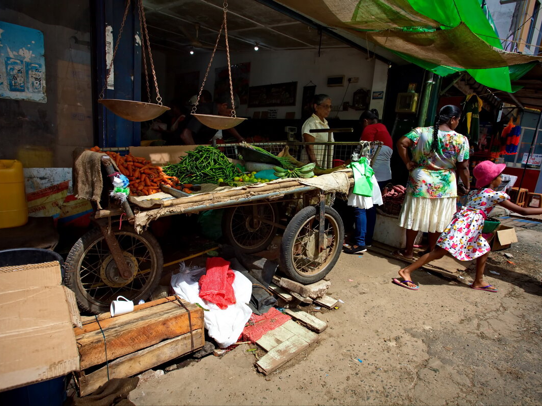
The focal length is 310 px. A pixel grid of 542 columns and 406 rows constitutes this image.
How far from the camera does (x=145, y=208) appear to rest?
92.2 inches

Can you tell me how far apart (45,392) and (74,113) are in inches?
118

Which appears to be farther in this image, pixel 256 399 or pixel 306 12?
pixel 306 12

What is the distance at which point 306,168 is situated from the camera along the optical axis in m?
3.62

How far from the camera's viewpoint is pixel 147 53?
9.90m

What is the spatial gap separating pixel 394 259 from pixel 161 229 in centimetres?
359

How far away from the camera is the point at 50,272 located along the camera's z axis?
84.1 inches

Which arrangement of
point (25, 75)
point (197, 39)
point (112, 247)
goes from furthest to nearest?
point (197, 39)
point (25, 75)
point (112, 247)

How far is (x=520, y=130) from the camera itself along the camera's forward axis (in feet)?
35.2

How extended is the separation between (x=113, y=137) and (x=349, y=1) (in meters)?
3.30

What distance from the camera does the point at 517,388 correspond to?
2476 millimetres

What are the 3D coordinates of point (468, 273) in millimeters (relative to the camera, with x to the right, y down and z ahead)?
(2999, 1072, 4747)

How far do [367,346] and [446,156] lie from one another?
282 centimetres

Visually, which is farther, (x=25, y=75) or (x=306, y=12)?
(x=306, y=12)

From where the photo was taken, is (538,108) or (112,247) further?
(538,108)

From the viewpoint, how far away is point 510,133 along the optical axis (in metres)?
9.36

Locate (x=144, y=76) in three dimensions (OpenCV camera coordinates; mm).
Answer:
(-3599, -3599, 8674)

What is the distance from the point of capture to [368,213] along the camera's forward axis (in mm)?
5260

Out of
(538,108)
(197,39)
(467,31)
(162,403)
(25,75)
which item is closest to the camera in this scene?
(162,403)

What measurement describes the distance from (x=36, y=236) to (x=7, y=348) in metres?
1.84

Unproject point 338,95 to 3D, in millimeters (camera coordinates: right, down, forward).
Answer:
(1661, -2669, 7683)

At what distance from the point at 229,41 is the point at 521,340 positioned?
26.1 ft

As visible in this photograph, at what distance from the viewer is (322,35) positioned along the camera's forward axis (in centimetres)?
677
